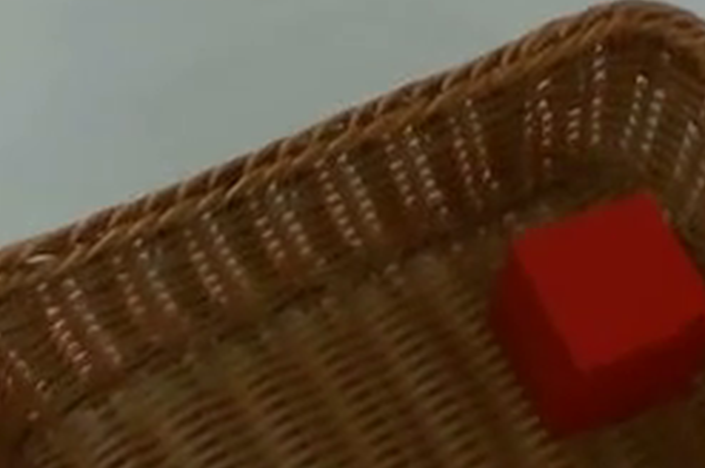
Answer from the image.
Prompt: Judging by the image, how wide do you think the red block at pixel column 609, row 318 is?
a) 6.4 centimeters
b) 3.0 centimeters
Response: a)

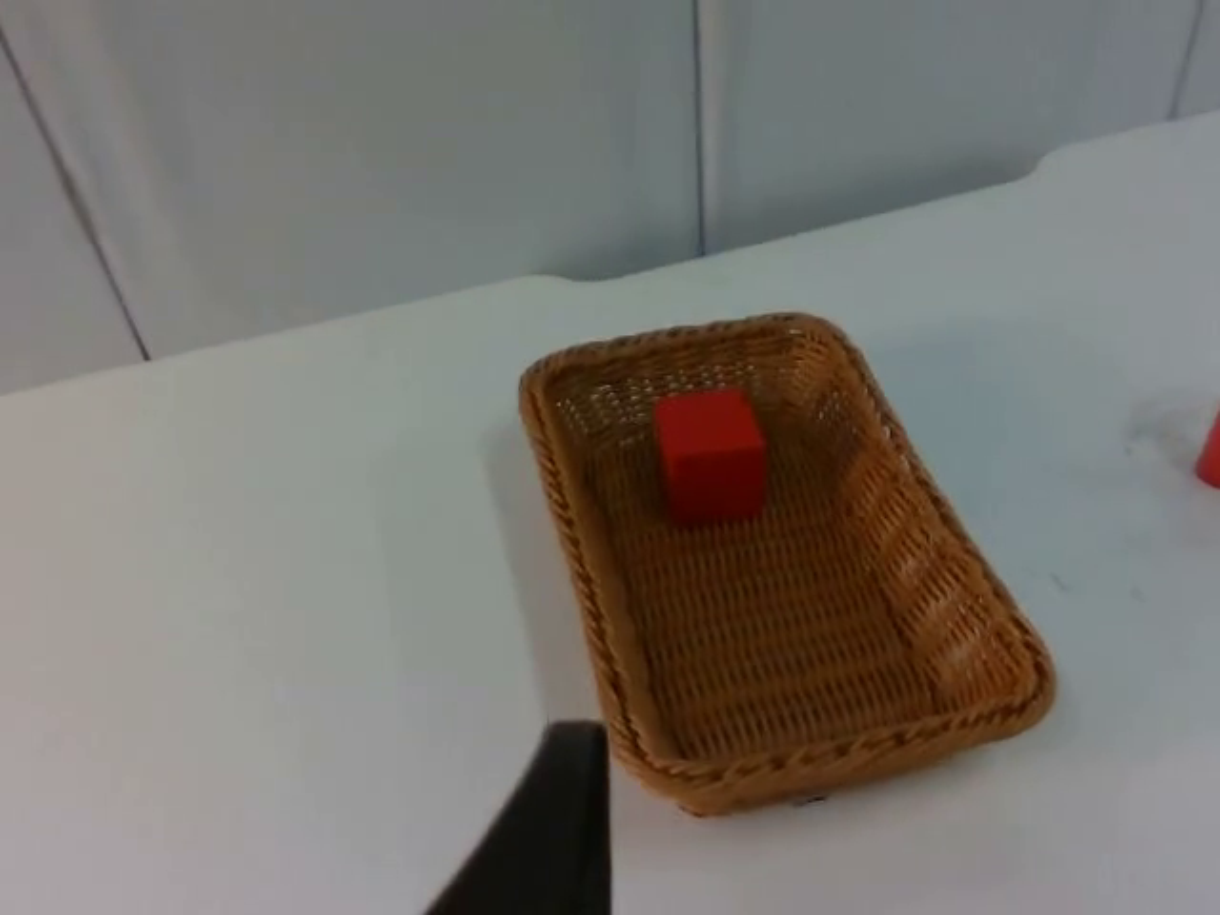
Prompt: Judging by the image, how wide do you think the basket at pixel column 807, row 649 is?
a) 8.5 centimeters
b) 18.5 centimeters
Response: b)

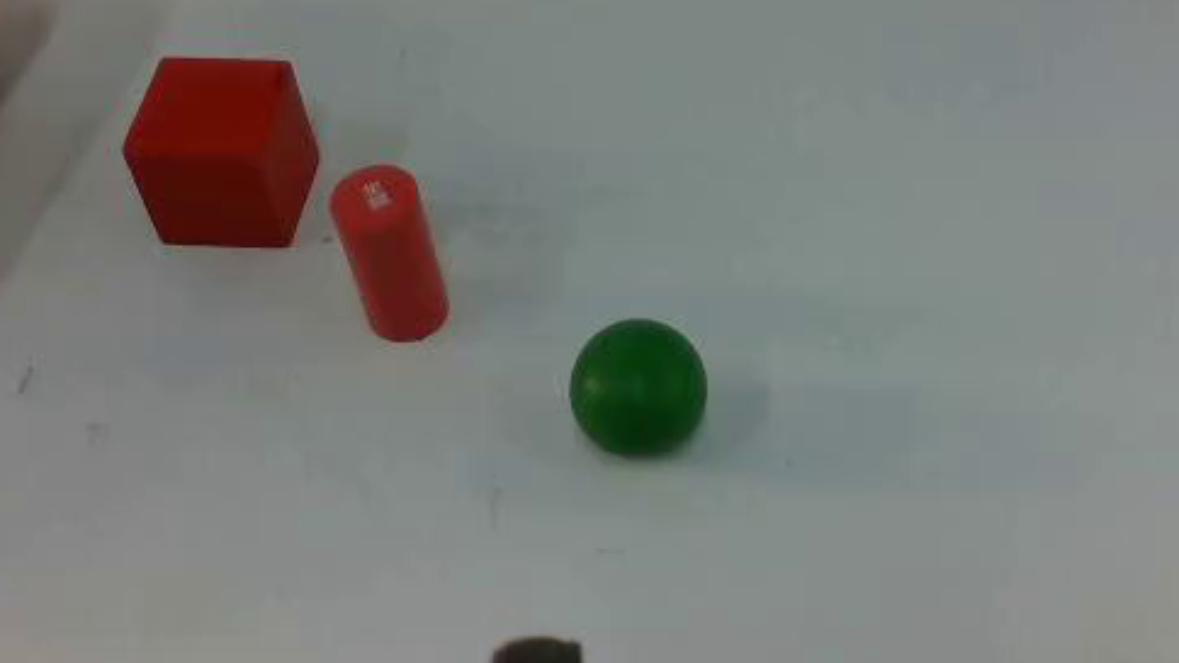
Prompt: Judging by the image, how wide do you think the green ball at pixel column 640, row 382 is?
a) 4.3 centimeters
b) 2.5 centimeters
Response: a)

